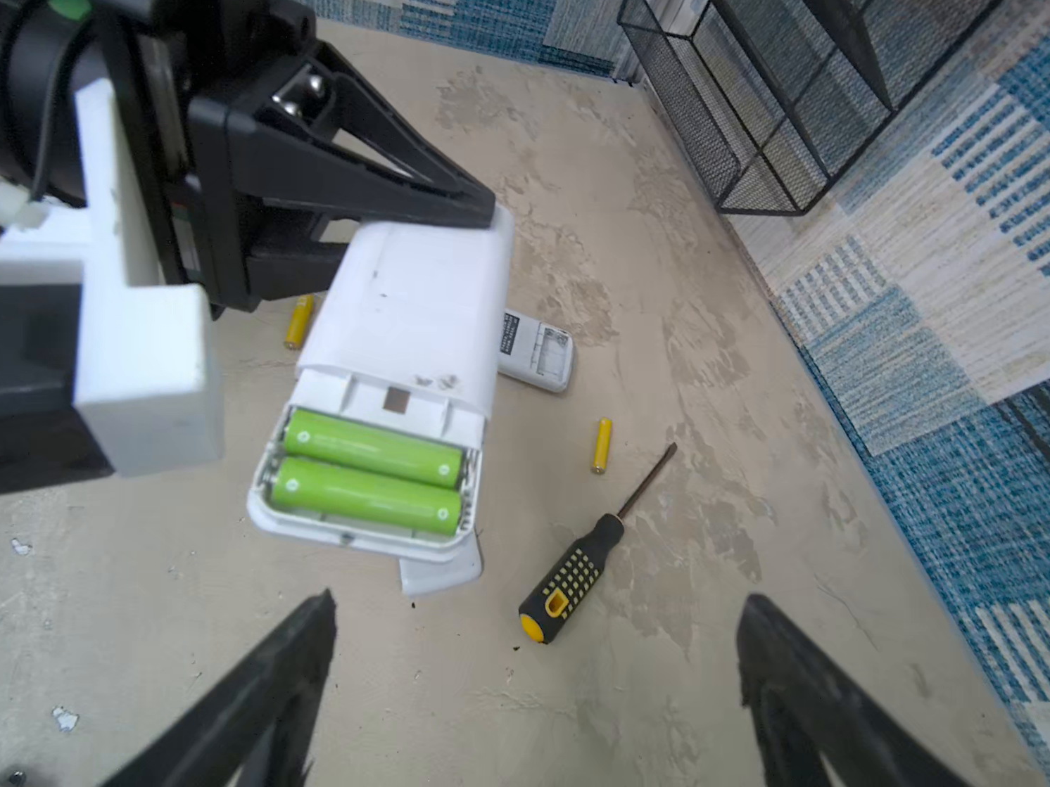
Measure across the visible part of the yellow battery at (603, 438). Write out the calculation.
Physical size: about 4.2 cm
Opposite edges: (598, 473), (606, 419)
Apparent size = sqrt((606 - 598)^2 + (473 - 419)^2) = 55 px
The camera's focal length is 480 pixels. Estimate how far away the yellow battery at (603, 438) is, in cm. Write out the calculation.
Distance from the camera = focal length * physical size / apparent size = 480 * 4.2 / 55 = 36.7 cm
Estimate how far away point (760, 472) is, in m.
0.423
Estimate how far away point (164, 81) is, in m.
0.121
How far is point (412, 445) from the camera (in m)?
0.123
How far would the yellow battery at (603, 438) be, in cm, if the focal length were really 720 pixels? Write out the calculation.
Distance from the camera = focal length * physical size / apparent size = 720 * 4.2 / 55 = 55.0 cm
